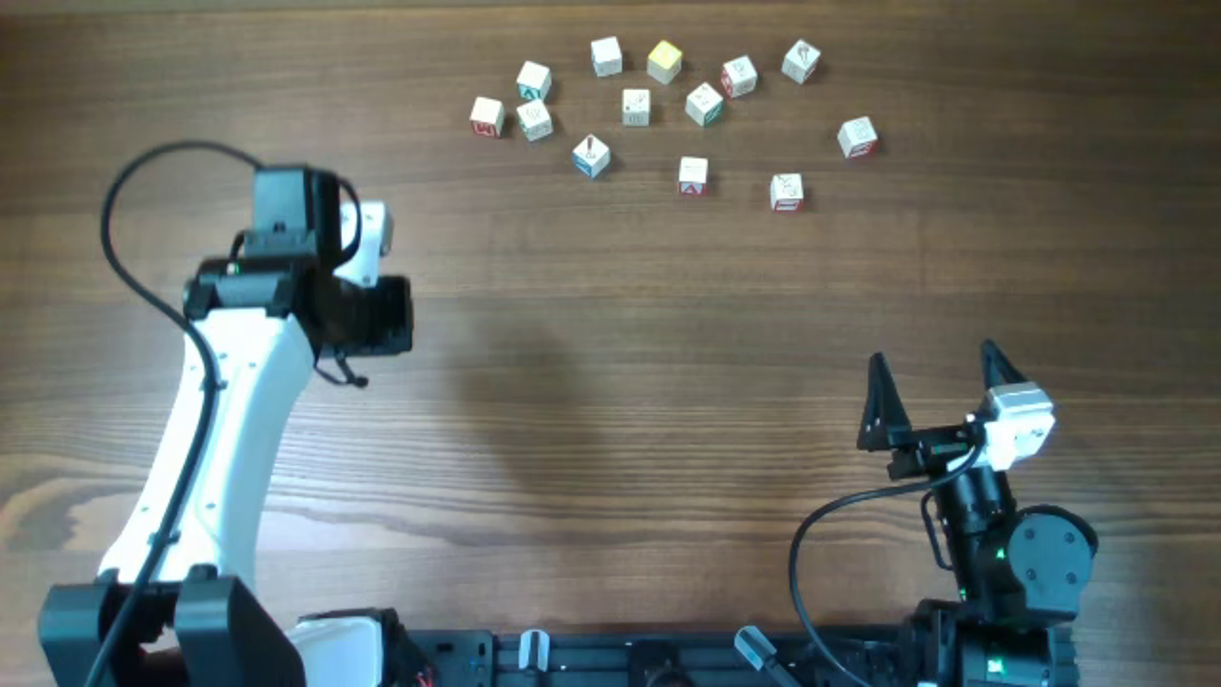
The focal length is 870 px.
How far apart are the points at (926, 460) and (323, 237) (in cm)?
48.0
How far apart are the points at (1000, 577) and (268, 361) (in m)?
0.507
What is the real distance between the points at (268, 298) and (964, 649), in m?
0.536
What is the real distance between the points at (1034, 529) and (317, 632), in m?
0.497
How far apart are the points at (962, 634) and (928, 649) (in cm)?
3.6
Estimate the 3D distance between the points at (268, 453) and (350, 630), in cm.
20.6
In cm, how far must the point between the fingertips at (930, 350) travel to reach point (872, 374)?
5.5
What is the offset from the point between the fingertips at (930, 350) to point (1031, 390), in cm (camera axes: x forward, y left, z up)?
-3.7, -6.7, -3.2
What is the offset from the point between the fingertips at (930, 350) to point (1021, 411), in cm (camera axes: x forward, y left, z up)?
-3.3, -6.2, -4.9
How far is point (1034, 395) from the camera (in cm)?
69.4
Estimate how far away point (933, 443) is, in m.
0.671
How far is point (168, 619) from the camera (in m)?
0.435
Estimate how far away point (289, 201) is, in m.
0.604
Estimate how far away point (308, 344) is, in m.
0.555
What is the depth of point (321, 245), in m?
0.627
